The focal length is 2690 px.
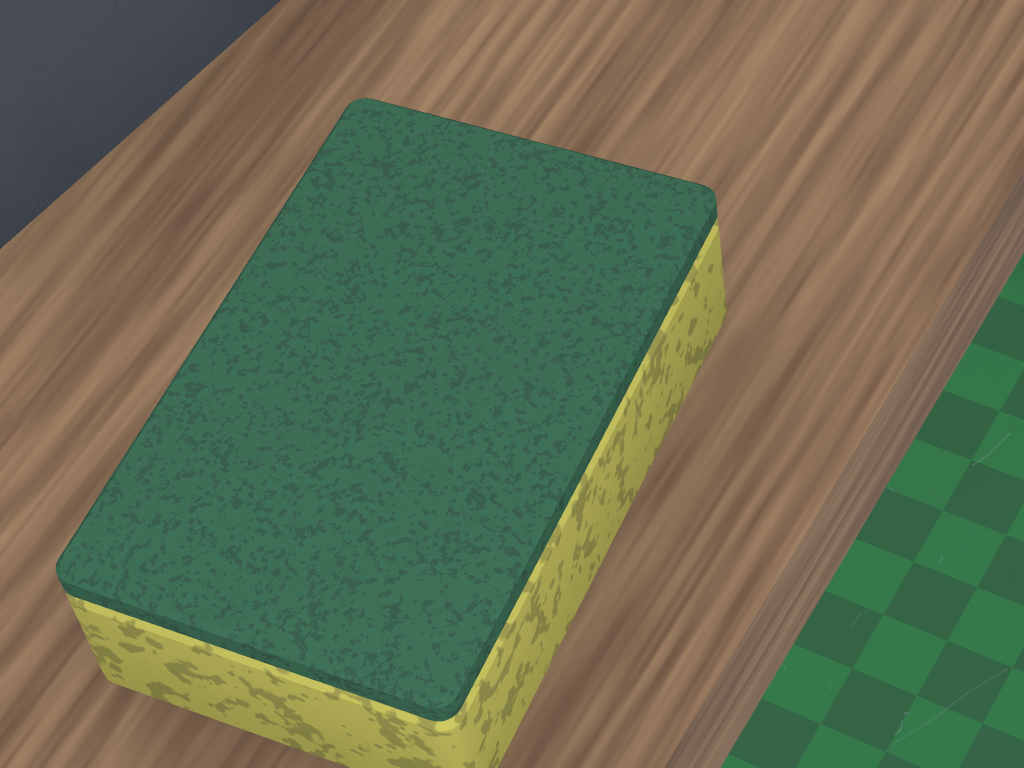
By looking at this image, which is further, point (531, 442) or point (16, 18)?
point (16, 18)

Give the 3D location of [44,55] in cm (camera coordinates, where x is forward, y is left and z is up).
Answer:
(50.2, 8.7, 6.1)

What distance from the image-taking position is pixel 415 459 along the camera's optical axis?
17.07 inches

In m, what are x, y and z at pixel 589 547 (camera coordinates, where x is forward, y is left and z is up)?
(0.447, -0.013, -0.027)

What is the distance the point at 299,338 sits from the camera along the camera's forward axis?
452mm

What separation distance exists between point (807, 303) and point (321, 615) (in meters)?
0.119

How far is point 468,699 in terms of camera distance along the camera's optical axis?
414mm

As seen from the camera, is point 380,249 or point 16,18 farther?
point 16,18

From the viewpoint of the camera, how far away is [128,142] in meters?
0.531

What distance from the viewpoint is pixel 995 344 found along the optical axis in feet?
5.237

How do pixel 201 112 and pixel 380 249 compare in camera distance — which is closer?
pixel 380 249

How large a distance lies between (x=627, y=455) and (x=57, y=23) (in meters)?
0.139

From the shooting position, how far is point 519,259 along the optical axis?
1.497 feet

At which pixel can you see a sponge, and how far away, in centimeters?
[403, 442], 43.6 centimeters

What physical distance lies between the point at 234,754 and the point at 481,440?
0.219ft

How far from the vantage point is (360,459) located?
43.5cm

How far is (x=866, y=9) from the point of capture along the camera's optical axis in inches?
20.81

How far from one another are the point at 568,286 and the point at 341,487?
0.053 m
